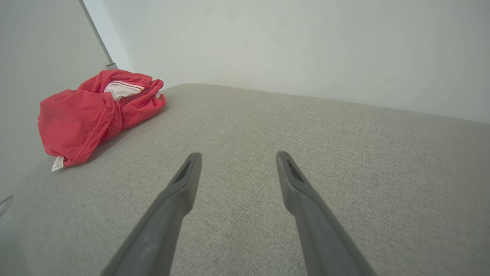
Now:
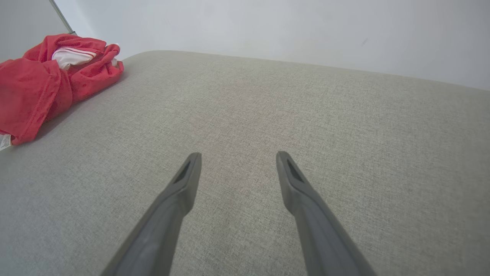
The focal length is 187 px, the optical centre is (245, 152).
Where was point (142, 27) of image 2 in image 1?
[176, 62]
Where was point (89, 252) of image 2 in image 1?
out of view
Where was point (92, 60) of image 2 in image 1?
[140, 93]
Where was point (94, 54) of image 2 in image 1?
[142, 88]
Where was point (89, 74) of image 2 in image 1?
[138, 105]
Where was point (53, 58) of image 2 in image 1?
[106, 90]
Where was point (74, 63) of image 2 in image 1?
[125, 95]
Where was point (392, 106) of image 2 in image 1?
[428, 146]
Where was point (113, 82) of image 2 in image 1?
[157, 113]
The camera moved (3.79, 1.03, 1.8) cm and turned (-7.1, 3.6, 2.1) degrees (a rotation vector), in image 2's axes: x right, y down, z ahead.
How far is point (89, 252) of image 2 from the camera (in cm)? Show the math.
Same point in image 1: out of view, so can't triangulate
Depth by eye ≈ 15.9 cm
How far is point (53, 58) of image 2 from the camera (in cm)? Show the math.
Same point in image 1: (106, 90)
Lens distortion: too large to triangulate
Depth by eye ≈ 32.4 cm
